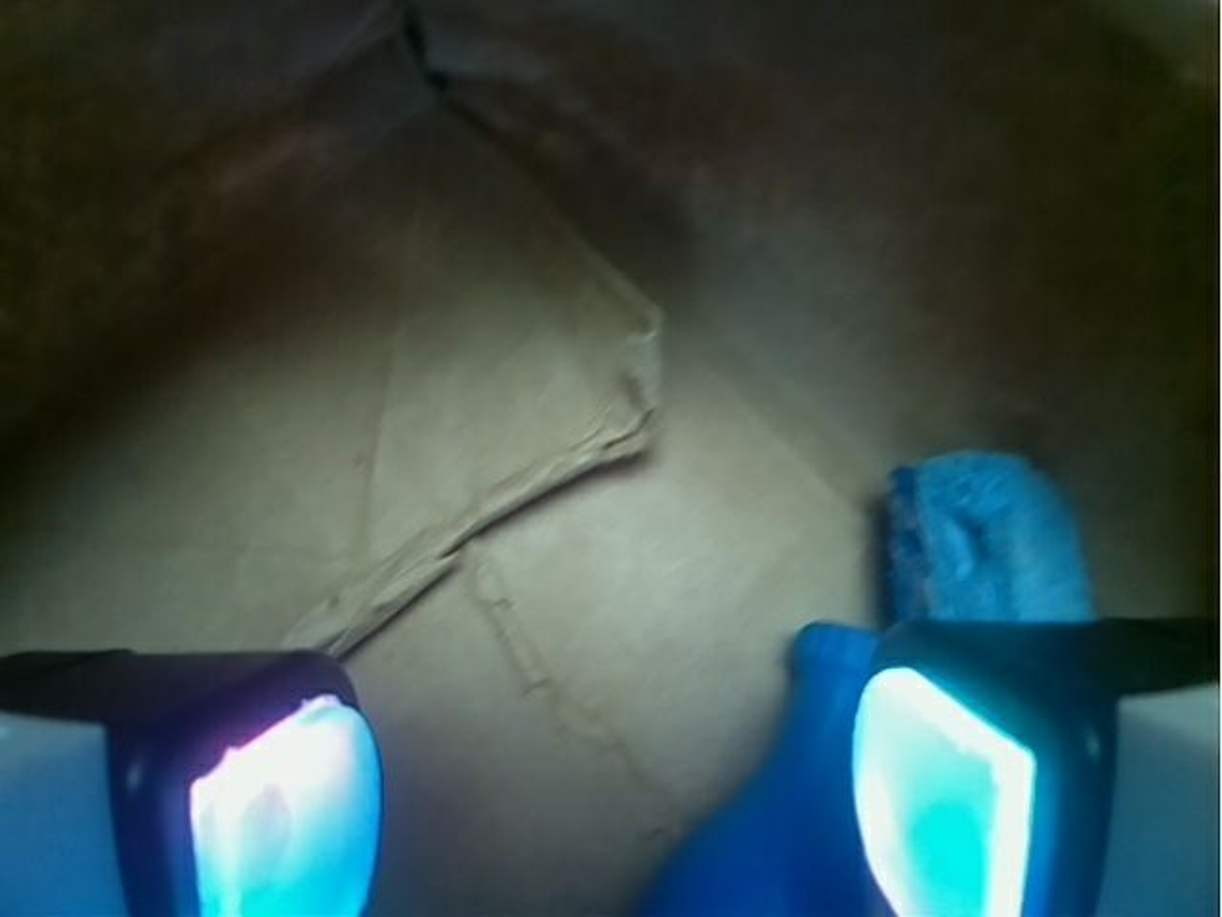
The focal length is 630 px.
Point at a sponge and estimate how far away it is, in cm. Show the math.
Location: (980, 539)
Edges: (888, 536), (1077, 536)
Size in pixels = 1077 − 888 = 189 px
True size ≈ 2.8 cm
Distance = focal length × true size / size in pixels = 630 × 2.8 / 189 = 9.3 cm
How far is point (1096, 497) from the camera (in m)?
0.11
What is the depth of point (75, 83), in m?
0.10
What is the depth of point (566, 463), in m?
0.11
